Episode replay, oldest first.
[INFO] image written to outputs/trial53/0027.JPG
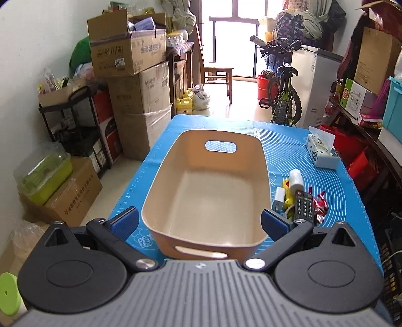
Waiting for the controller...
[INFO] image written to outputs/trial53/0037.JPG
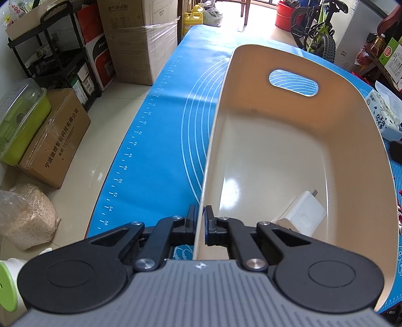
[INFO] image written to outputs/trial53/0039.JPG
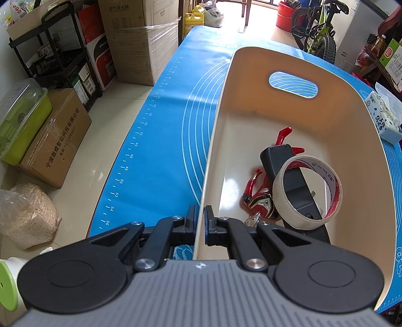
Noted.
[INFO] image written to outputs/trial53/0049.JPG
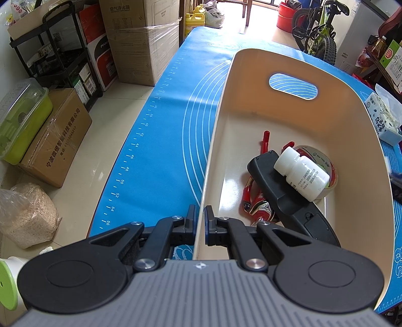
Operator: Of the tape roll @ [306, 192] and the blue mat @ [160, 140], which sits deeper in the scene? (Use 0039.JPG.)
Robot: blue mat
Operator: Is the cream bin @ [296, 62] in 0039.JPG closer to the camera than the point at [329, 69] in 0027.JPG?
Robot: yes
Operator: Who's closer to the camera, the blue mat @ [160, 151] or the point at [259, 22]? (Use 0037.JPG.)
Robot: blue mat @ [160, 151]
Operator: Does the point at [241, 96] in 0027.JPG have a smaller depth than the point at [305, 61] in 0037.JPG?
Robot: no
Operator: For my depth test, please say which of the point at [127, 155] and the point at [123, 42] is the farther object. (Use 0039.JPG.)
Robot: point at [123, 42]
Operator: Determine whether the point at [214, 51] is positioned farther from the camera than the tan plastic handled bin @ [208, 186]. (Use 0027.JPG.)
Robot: yes
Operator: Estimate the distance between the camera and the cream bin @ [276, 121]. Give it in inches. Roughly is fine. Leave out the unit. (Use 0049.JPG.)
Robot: 12
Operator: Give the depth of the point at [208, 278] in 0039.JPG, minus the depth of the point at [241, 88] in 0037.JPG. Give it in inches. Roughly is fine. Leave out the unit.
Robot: -8
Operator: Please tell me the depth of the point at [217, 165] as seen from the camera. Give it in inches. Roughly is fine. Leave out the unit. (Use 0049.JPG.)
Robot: 10
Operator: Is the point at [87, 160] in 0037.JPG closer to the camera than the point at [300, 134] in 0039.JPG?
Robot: no
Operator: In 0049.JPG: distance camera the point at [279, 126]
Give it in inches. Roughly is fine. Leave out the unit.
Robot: 12
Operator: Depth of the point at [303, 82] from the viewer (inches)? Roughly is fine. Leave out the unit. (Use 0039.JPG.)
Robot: 14
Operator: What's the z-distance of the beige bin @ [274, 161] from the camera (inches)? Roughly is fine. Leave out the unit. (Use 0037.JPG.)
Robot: 10
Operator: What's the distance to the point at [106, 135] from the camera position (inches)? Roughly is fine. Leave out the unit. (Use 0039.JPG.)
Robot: 32
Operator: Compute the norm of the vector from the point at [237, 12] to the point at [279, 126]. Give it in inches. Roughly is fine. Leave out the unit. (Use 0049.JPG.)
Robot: 88
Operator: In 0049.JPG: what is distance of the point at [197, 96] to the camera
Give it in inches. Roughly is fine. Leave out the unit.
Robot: 13
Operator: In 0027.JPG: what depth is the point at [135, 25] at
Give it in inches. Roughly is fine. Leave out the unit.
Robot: 33
